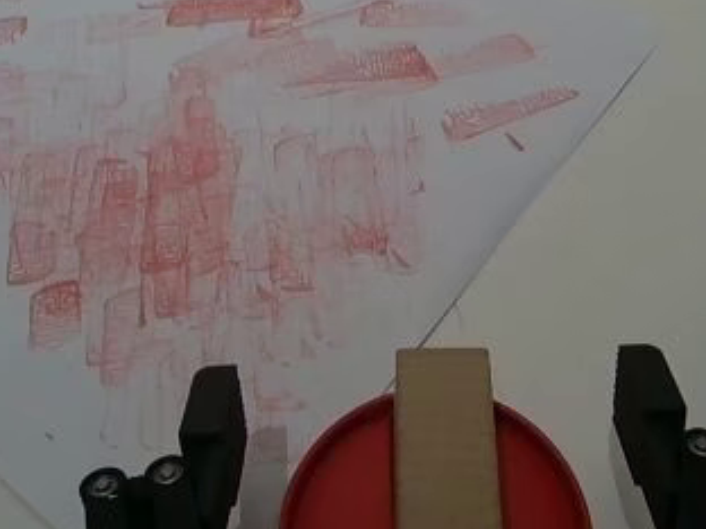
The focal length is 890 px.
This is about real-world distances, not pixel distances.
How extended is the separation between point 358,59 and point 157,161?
0.07m

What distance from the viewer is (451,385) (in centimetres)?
18.6

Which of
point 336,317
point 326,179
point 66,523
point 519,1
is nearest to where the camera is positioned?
point 66,523

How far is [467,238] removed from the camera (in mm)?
233

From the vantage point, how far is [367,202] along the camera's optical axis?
0.24 metres

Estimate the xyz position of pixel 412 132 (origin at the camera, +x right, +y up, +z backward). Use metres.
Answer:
(0.017, 0.038, -0.250)

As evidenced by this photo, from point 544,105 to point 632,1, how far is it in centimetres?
5.3

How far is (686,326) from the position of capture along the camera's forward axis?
0.22 m

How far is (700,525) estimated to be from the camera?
0.460ft

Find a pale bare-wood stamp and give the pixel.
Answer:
[446,460]

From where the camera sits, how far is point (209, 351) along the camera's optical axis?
0.22 metres

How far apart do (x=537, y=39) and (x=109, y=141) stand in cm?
13.0

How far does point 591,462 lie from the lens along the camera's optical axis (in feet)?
0.67

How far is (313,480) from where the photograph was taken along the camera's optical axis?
193 mm

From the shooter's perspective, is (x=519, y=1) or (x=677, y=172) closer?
(x=677, y=172)

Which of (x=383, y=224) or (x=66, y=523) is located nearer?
(x=66, y=523)

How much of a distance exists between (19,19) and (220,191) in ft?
0.31

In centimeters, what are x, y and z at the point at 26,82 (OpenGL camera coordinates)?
(-9.7, 5.4, -26.5)
